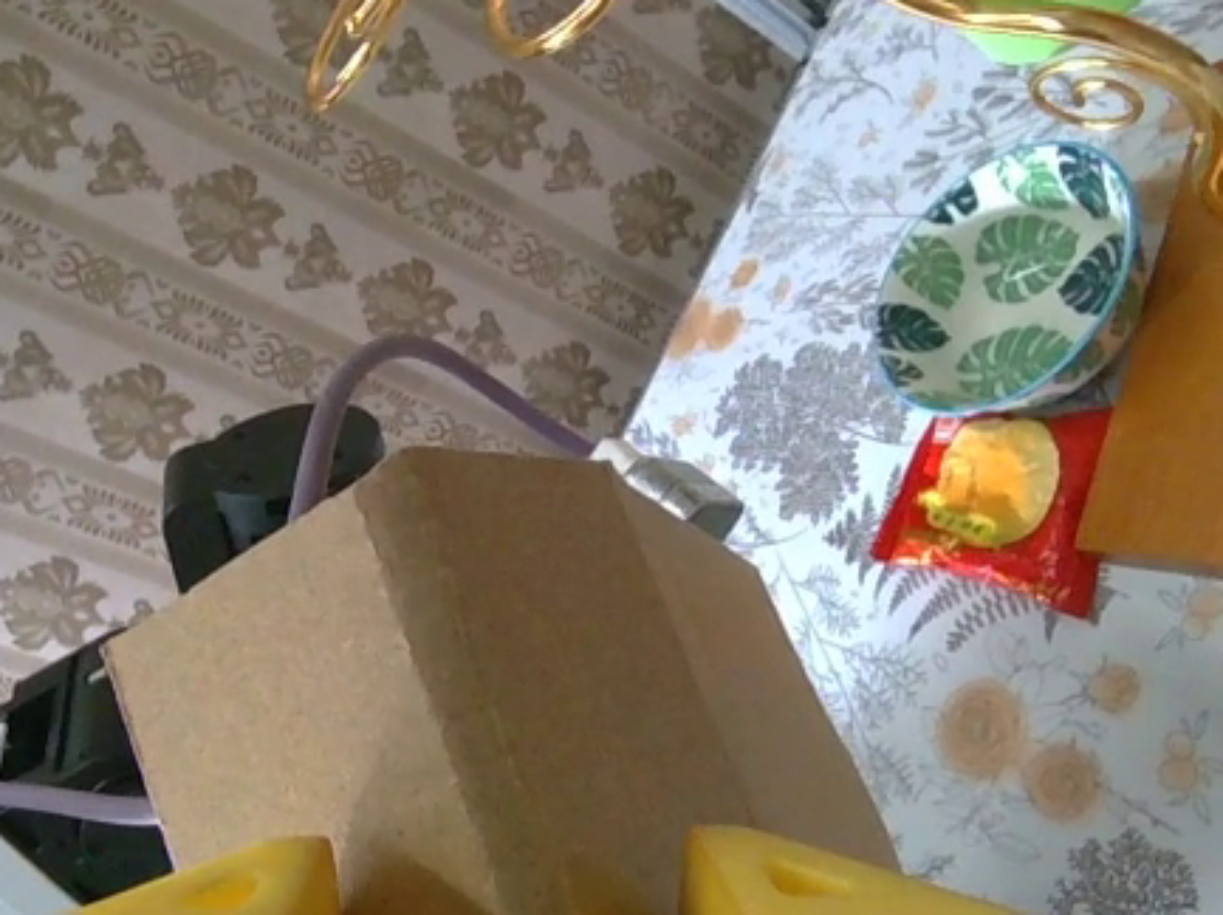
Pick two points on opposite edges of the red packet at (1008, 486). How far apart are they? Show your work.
Real size: about 6.9 cm
Opposite edges: (982, 580), (1027, 420)
Size in the image = sqrt((1027 - 982)^2 + (580 - 420)^2) = 166 px
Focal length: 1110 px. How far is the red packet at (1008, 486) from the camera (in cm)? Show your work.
Depth = focal length * real size / size in the image = 1110 * 6.9 / 166 = 46.1 cm
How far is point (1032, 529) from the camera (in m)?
0.44
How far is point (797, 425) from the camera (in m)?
0.61
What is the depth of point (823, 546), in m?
0.56
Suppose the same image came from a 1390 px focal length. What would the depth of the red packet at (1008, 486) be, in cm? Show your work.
Depth = focal length * real size / size in the image = 1390 * 6.9 / 166 = 57.8 cm
